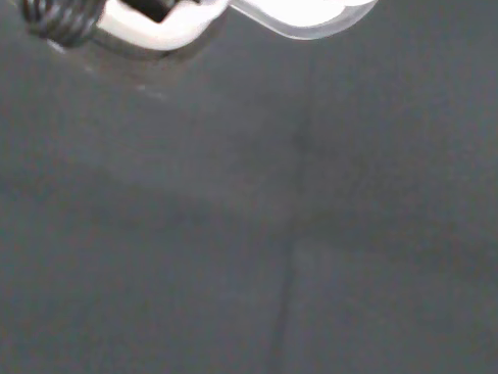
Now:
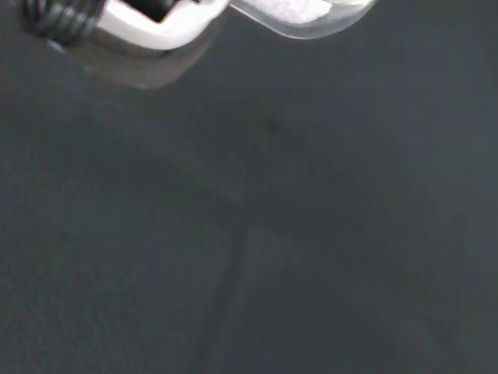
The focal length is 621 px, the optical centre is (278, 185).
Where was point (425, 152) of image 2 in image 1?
[485, 130]
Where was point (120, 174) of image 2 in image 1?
[145, 223]
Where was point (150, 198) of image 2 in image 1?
[181, 240]
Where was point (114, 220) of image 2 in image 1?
[147, 268]
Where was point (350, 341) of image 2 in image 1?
[442, 344]
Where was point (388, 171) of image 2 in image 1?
[444, 158]
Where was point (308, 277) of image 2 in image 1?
[374, 285]
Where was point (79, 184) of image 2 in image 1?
[105, 242]
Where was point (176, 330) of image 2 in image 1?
[234, 365]
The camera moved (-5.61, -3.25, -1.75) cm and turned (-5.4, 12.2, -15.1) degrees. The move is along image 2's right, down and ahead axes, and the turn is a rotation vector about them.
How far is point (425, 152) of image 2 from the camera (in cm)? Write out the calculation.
In image 1: (485, 130)
Lens distortion: small
Without the rotation = (485, 130) rotated by (5.4, -12.2, 15.1) degrees = (363, 112)
Parallax in x = 363 - 425 = -62 px
Pixels from centre = 363 - 278 = 85 px
Depth = (focal length × move right - pixels from centre × move ahead) / parallax = (621 × (-5.61) - 85 × (-1.75)) / (-62) = (-3483.81 - (-148.75)) / (-62) = -3335.06 / (-62) = 53.8 cm
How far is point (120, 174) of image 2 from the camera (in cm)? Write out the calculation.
In image 1: (145, 223)
Lens distortion: small
Without the rotation = (145, 223) rotated by (5.4, -12.2, 15.1) degrees = (1, 109)
Parallax in x = 1 - 120 = -119 px
Pixels from centre = 1 - 278 = -277 px
Depth = (focal length × move right - pixels from centre × move ahead) / parallax = (621 × (-5.61) - (-277) × (-1.75)) / (-119) = (-3483.81 - 484.75) / (-119) = -3968.56 / (-119) = 33.3 cm
